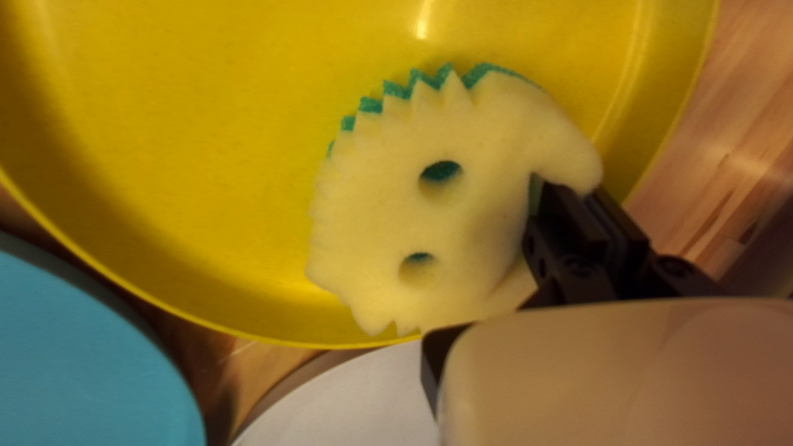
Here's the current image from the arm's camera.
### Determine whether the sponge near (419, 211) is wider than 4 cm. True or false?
True.

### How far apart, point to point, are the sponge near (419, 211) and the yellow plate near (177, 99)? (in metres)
0.091 m.

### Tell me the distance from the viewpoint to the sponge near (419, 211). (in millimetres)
143 mm.

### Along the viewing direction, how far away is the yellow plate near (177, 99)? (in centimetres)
15.0 cm.

